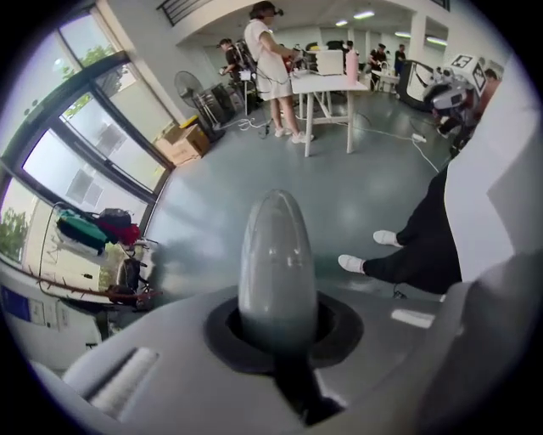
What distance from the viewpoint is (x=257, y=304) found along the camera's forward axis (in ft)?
0.230

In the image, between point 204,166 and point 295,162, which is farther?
point 204,166

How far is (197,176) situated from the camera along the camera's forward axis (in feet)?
5.930

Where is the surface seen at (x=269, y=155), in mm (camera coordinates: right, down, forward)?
(-45, -788, 1528)

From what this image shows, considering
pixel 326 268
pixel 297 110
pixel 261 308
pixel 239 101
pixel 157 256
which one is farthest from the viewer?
pixel 239 101

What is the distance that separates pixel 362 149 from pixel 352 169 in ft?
1.191

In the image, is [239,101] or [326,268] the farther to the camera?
[239,101]

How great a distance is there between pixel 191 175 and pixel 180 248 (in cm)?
122.6

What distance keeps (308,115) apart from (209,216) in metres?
1.433

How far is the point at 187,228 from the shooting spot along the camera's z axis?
1.432 metres

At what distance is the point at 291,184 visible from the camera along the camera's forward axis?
4.114 feet

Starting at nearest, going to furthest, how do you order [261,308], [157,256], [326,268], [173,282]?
[261,308] < [326,268] < [173,282] < [157,256]

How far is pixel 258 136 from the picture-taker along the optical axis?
70.30 inches

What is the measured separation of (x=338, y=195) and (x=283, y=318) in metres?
1.190

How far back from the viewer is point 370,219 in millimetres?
915

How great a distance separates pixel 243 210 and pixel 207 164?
4.037 feet

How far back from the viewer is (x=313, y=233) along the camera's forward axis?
39.93 inches

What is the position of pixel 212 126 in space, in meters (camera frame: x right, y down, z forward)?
(-1.307, -1.973, 2.284)

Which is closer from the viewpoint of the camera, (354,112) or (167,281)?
(167,281)

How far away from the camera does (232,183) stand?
149.2 centimetres

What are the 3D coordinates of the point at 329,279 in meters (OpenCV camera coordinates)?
(0.417, 0.463, 0.846)

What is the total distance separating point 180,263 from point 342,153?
2240mm

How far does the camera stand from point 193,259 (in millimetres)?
1233
